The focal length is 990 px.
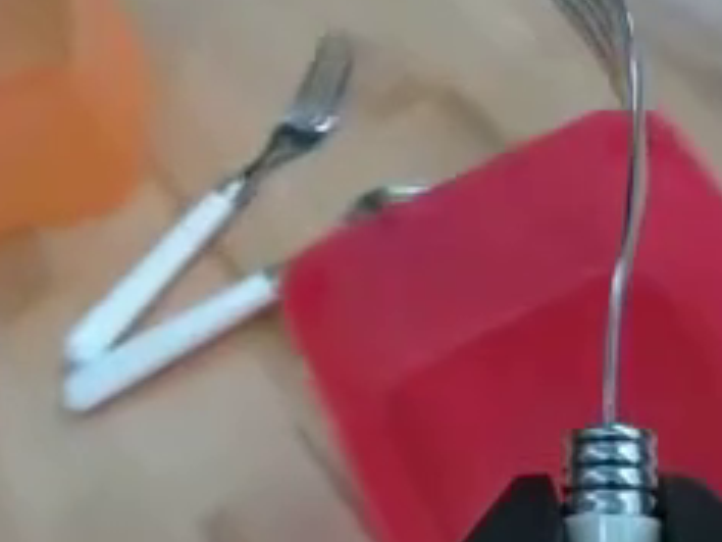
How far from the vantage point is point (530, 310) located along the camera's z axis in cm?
33.8

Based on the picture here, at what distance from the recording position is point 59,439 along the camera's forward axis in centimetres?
37.1

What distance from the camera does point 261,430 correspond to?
1.142ft

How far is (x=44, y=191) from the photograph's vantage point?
0.425 meters

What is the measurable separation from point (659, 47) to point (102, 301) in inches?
9.50

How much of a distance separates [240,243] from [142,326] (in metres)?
0.048

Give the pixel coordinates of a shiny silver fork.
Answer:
[631,182]

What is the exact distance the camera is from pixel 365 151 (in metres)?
0.414

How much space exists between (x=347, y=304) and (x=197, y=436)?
0.269 ft

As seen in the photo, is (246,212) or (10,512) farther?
(246,212)

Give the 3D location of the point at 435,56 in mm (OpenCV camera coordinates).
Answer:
(34, -92, 437)

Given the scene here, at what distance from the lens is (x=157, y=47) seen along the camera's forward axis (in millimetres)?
497

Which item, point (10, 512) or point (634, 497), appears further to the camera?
point (10, 512)

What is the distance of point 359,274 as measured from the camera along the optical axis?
30.8cm

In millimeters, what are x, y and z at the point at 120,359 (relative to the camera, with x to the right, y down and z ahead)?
(-85, 33, 377)

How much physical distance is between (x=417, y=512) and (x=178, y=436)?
96mm

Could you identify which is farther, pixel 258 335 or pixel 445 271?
pixel 258 335

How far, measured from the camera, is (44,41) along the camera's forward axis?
0.501m
